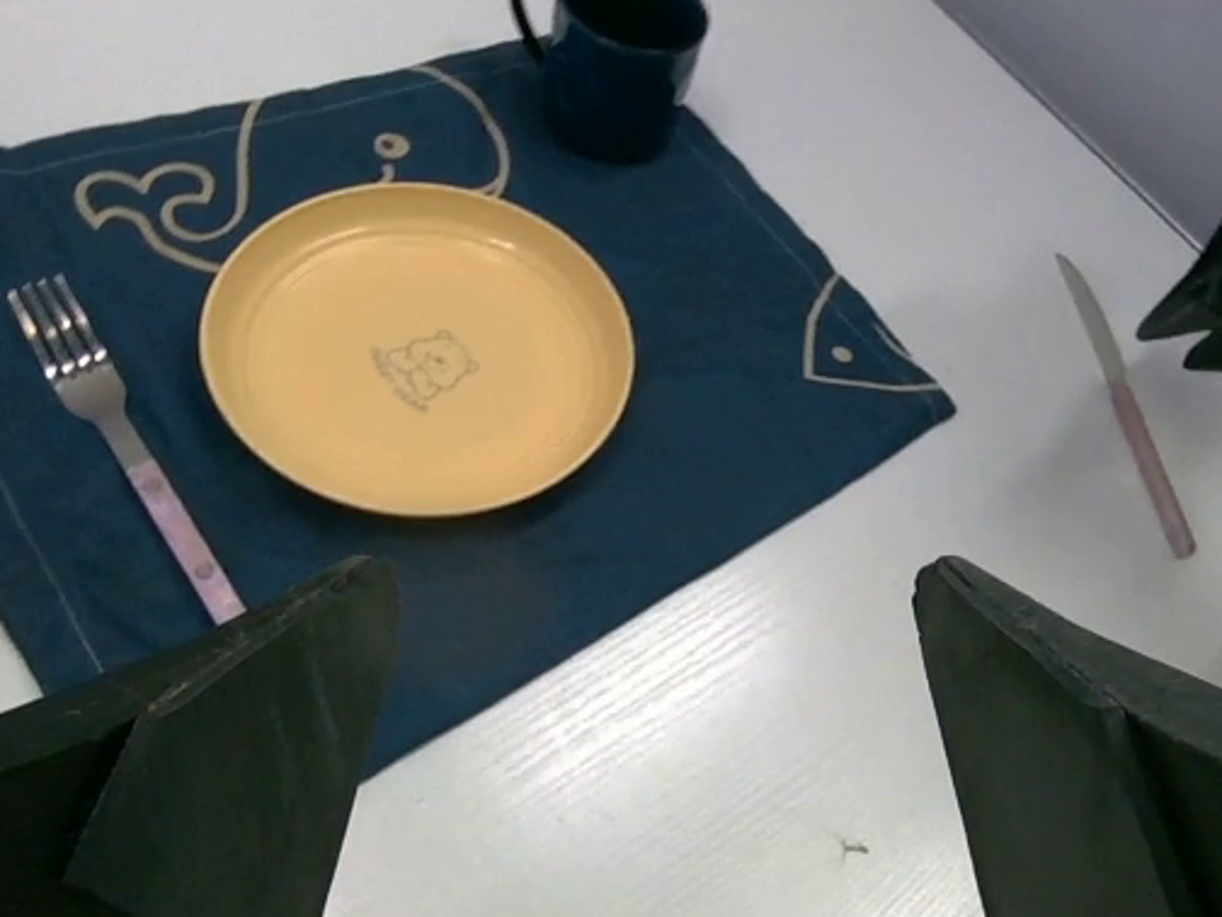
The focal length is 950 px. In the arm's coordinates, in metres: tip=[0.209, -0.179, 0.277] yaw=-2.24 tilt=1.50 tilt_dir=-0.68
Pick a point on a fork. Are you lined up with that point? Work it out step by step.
Fork: at (59, 331)
Where the gripper would land if lowered straight down: (502, 889)
Gap right in the image ≈ -0.226 m
Gap up in the image ≈ 0.219 m
Image right, in the arm's axes = (cos(yaw), sin(yaw)) = (cos(-2.24), sin(-2.24)) = (-0.620, -0.784)
Image up, in the arm's axes = (-sin(yaw), cos(yaw)) = (0.784, -0.620)
Move = gap right × image right + gap up × image up = -0.226 × (-0.620, -0.784) + 0.219 × (0.784, -0.620) = (0.312, 0.041) m
New position = tip + move = (0.209, -0.179) + (0.312, 0.041) = (0.521, -0.138) m
Length of the move = √(0.312² + 0.041²) = 0.315 m
Lined up (within 0.02 m)? 0.315 ≥ 0.02, so no
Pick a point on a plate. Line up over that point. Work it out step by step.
Plate: at (420, 348)
Where the gripper would land if lowered straight down: (502, 889)
Gap right in the image ≈ -0.069 m
Gap up in the image ≈ 0.242 m
Image right, in the arm's axes = (cos(yaw), sin(yaw)) = (cos(-2.24), sin(-2.24)) = (-0.620, -0.784)
Image up, in the arm's axes = (-sin(yaw), cos(yaw)) = (0.784, -0.620)
Move = gap right × image right + gap up × image up = -0.069 × (-0.620, -0.784) + 0.242 × (0.784, -0.620) = (0.233, -0.096) m
New position = tip + move = (0.209, -0.179) + (0.233, -0.096) = (0.442, -0.275) m
Length of the move = √(0.233² + (-0.096)²) = 0.252 m
Lined up before the move (within 0.02 m)? 0.252 ≥ 0.02, so no
